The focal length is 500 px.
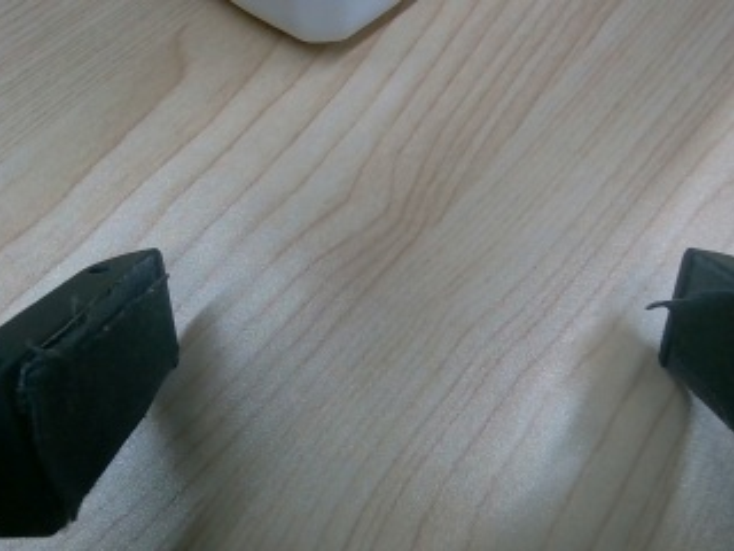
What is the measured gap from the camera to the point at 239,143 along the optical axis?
12.0 centimetres

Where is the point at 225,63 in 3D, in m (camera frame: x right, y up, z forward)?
(-0.036, 0.055, 0.129)

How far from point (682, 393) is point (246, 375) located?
0.280ft

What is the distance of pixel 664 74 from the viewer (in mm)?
125

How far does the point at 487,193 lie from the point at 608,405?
51mm

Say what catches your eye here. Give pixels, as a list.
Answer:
- box (317, 14)

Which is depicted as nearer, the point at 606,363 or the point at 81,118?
the point at 606,363

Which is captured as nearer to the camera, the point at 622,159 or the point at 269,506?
the point at 269,506

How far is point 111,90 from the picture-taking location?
0.126 meters

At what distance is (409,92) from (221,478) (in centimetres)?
9.6

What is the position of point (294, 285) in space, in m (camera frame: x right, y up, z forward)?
(-0.015, -0.002, 0.105)

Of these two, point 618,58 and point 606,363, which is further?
point 618,58

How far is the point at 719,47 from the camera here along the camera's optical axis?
12.8 cm

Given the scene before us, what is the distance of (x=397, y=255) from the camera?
0.352 feet

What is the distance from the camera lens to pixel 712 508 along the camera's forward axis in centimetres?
8.7

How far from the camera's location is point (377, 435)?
0.093 m

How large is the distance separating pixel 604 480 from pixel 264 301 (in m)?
0.074

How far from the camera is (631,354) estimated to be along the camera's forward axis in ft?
0.321
